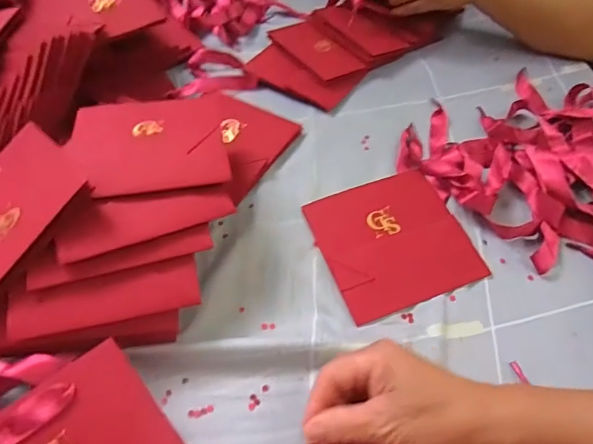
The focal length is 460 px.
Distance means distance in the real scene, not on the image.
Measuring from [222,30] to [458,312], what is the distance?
0.52m

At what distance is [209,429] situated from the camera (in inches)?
14.29

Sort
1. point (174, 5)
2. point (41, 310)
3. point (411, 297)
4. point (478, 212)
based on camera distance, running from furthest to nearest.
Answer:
point (174, 5), point (478, 212), point (411, 297), point (41, 310)

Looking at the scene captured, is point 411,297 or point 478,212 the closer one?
point 411,297

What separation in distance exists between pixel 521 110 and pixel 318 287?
0.36m

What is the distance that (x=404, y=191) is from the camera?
48.8 centimetres

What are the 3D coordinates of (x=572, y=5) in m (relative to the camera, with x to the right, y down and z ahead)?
(0.380, -0.299, 0.619)

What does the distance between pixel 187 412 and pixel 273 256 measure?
0.16 metres

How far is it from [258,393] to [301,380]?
3.6 cm

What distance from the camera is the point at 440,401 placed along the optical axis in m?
0.29

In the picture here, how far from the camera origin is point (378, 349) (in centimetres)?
31.4

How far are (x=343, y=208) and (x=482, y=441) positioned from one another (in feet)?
0.85

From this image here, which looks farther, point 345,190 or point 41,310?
point 345,190

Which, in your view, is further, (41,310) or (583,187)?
(583,187)

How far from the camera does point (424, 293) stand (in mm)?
425

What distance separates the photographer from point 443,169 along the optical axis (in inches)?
19.05

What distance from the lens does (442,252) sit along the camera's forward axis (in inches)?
17.55

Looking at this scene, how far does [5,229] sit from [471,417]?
37.2cm

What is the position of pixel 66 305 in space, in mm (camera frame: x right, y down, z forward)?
(-175, 64, 360)

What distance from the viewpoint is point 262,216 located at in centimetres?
47.9

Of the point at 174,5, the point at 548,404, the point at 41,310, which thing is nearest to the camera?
the point at 548,404

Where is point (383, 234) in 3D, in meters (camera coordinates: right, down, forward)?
(0.087, 0.013, 0.458)

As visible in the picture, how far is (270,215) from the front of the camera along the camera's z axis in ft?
1.57
